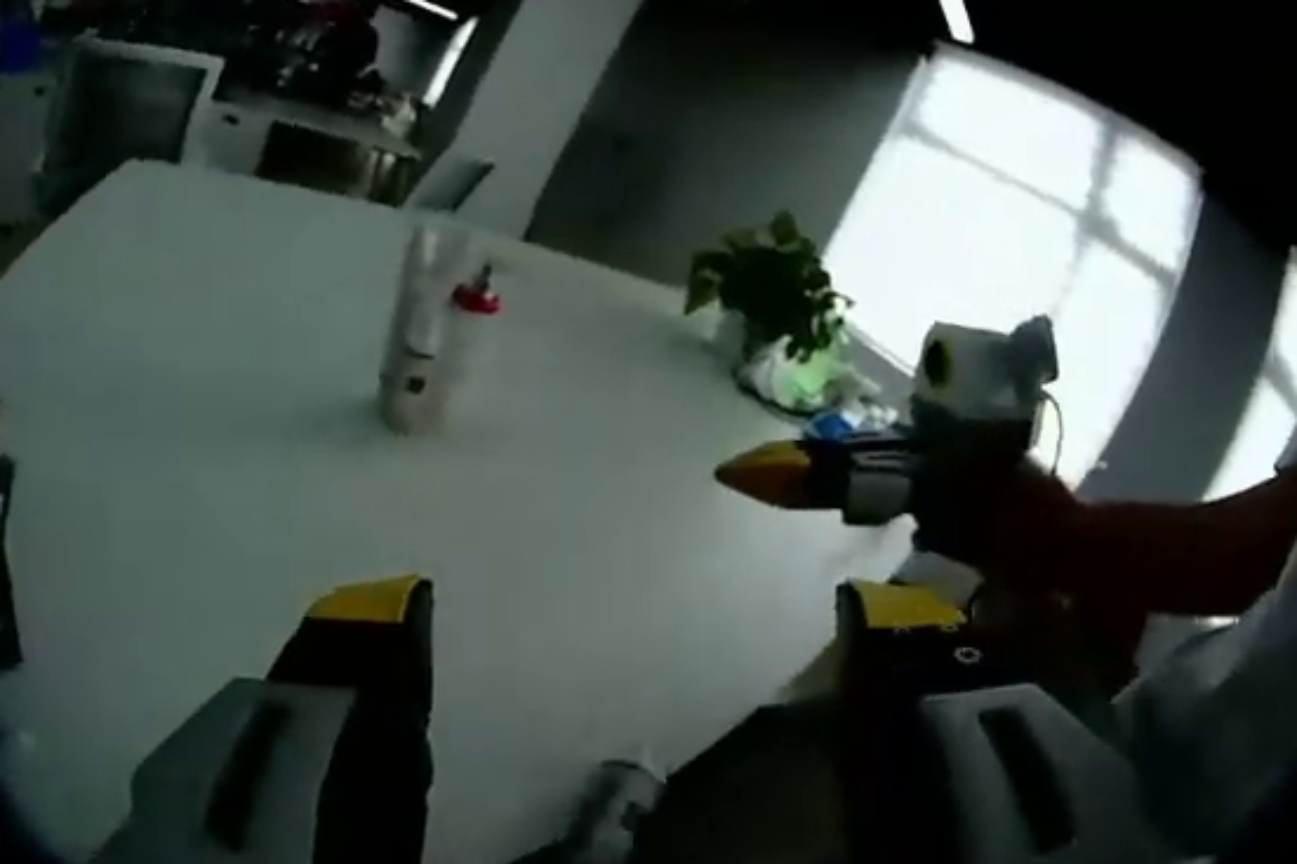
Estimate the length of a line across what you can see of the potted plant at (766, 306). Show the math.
Actual size ≈ 34.4 cm
Endpoints: (726, 236), (796, 359)
Apparent size = √((796 - 726)² + (359 - 236)²) = 142 px
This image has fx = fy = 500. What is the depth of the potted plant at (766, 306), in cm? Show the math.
Distance = focal length × actual size / apparent size = 500 × 34.4 / 142 = 121.1 cm
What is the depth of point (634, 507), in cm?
47.3
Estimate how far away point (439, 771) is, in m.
0.171
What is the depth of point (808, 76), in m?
2.538
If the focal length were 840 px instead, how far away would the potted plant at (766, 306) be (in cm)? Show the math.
Distance = focal length × actual size / apparent size = 840 × 34.4 / 142 = 203.5 cm
